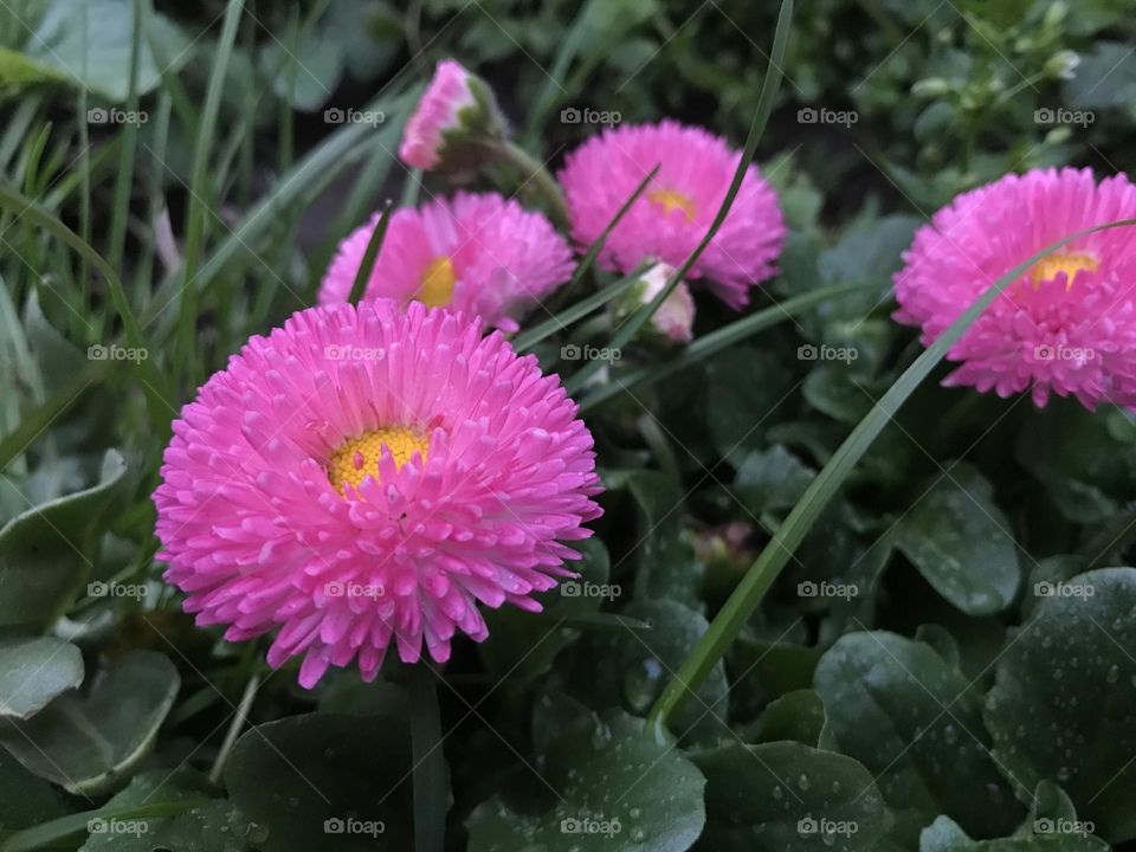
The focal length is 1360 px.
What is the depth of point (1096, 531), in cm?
16.7
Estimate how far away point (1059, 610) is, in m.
0.149
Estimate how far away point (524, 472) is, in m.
0.127
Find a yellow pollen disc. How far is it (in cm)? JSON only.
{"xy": [370, 453], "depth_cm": 14.0}
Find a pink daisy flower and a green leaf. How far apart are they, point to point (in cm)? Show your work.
Pink daisy flower: pixel (370, 485), depth ≈ 12.6 cm
Green leaf: pixel (915, 731), depth ≈ 15.1 cm
Offset in the image plane ≈ 6.3 cm
Depth offset = 15.1 - 12.6 = 2.5 cm
Straight-line distance = sqrt(offset in the image plane^2 + depth offset^2) = sqrt(6.3^2 + 2.5^2) = 6.8 cm
